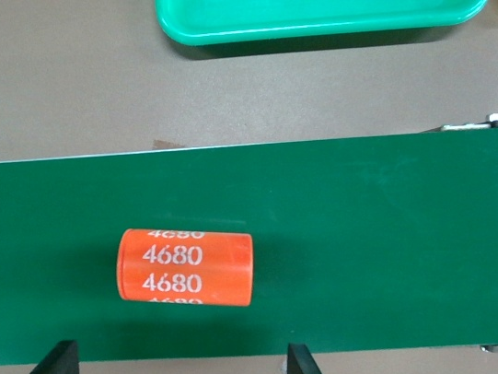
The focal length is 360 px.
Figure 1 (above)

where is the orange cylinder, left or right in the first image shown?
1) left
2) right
1) left
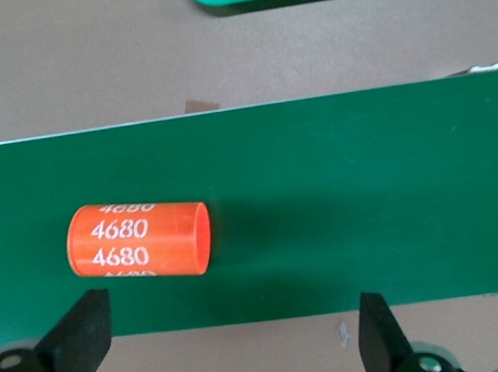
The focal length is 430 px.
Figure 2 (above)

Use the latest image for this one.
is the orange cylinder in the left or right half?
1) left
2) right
1) left
